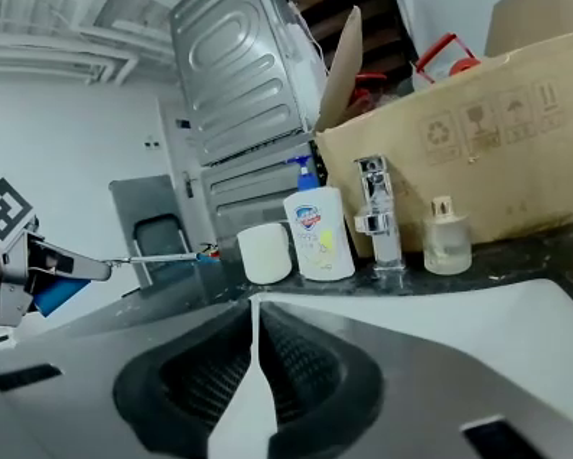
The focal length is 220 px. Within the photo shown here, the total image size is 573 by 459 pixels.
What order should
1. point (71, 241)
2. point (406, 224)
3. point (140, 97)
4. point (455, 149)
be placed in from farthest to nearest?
1. point (140, 97)
2. point (71, 241)
3. point (406, 224)
4. point (455, 149)

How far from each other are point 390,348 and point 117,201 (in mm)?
2128

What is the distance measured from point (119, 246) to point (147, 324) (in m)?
1.97

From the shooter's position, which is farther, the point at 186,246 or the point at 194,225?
the point at 194,225

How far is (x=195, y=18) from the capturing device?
0.62 metres

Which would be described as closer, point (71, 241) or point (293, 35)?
point (293, 35)

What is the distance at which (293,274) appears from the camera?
40.9 cm

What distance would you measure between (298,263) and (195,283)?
0.26m

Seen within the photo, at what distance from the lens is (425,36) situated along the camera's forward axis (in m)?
1.20

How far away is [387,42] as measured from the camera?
55.40 inches

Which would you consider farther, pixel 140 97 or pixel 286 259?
pixel 140 97

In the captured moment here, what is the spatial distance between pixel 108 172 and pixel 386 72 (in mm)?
2887

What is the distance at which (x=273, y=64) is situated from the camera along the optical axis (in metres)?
0.60

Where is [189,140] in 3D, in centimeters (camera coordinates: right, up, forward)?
(-126.8, 115.7, 252.5)

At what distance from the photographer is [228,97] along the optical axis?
697 millimetres

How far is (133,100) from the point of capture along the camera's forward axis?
182.8 cm

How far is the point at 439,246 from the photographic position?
0.902ft

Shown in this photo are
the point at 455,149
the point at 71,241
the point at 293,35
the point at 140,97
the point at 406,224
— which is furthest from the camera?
the point at 140,97

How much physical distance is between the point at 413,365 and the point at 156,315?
38.5 cm

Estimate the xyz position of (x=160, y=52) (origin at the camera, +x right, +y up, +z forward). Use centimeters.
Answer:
(-130.6, 186.5, 160.7)

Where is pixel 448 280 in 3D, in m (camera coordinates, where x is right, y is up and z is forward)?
(0.216, -0.074, 0.267)

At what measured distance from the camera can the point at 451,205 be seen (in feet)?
0.88

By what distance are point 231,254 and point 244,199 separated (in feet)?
0.86
